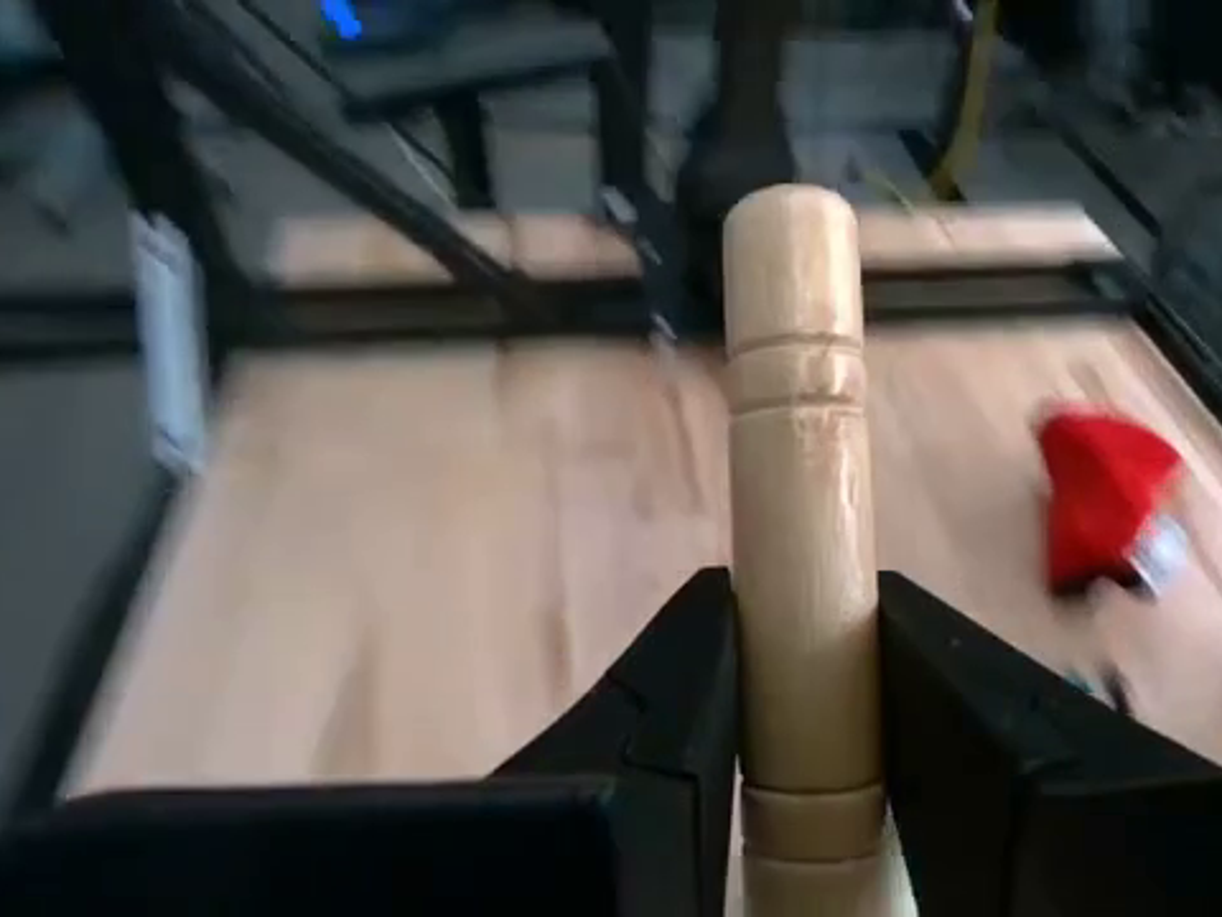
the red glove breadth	0.073 m
